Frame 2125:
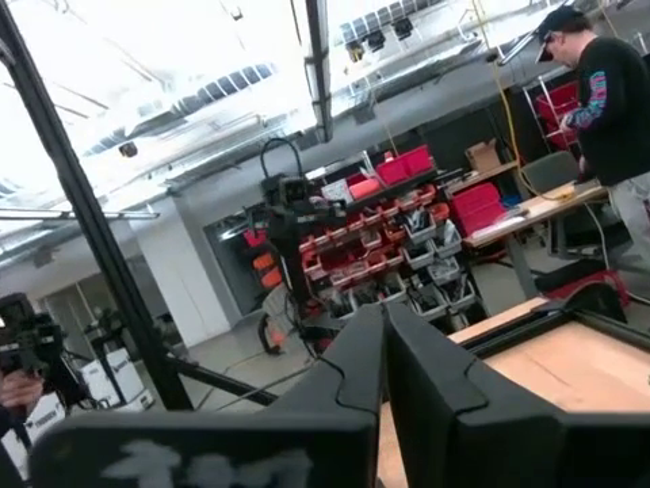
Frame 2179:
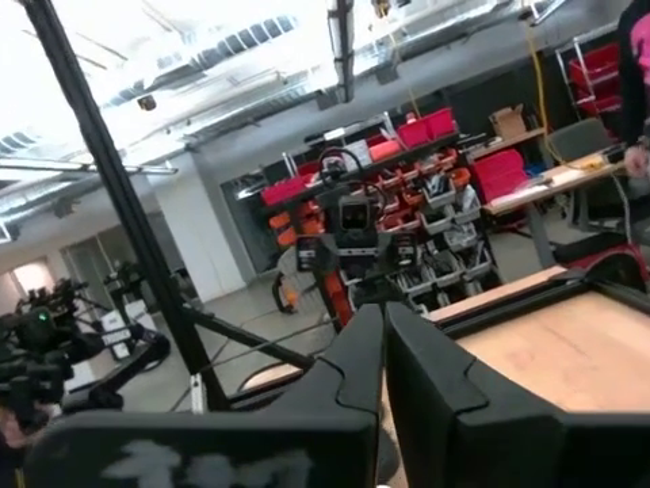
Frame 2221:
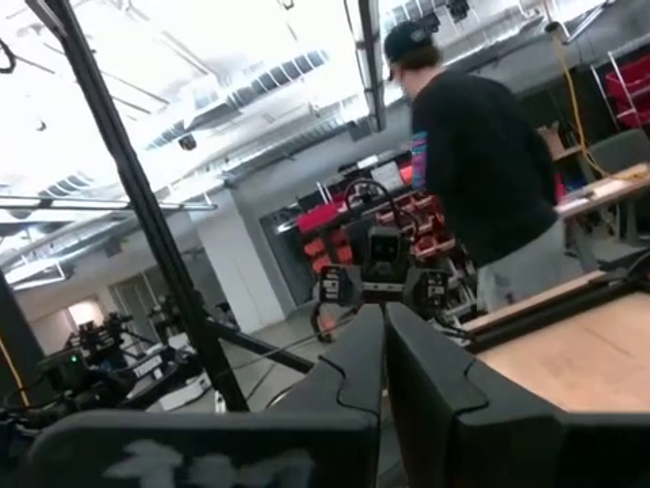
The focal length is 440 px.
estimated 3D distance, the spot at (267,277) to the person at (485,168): 4.45 meters
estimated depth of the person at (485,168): 1.40 meters
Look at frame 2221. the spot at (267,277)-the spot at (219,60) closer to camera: The spot at (219,60)
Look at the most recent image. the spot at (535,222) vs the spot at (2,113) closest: The spot at (535,222)
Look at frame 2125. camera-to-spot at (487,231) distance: 2.49 meters
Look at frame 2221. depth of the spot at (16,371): 2.36 meters
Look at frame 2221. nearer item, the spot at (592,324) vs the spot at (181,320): The spot at (592,324)
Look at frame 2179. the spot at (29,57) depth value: 3.54 meters
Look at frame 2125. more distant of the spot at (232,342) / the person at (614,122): The spot at (232,342)
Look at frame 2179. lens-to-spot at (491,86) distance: 4.84 meters
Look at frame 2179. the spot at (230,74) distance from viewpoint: 4.68 meters
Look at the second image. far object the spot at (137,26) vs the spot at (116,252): The spot at (116,252)
